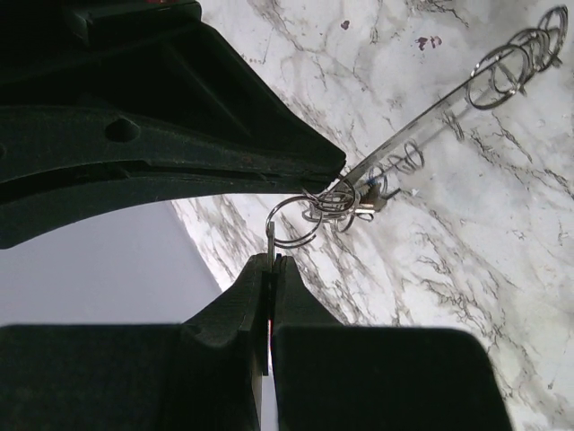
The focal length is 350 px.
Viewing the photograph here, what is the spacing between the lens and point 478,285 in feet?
1.103

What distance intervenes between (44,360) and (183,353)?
0.046ft

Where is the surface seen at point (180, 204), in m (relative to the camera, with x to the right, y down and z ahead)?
(-0.229, -0.033, 0.737)

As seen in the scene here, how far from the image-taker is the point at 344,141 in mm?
381

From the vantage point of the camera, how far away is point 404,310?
415 mm

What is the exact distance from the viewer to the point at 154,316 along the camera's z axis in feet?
2.272

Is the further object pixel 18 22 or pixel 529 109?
pixel 529 109

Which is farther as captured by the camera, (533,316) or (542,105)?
(533,316)

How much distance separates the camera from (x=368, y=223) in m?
0.402

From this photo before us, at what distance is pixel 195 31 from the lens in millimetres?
137

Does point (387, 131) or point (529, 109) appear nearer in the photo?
point (529, 109)

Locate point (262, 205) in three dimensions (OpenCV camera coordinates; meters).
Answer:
(-0.042, -0.022, 0.534)

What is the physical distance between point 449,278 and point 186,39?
0.326 metres

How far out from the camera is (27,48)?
0.335 ft

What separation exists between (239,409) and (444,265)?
0.330 m

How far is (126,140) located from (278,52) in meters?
0.337

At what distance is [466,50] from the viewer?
26.7 centimetres

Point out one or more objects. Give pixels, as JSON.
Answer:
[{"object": "keyring", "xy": [421, 127]}, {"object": "small split ring", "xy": [285, 220]}]
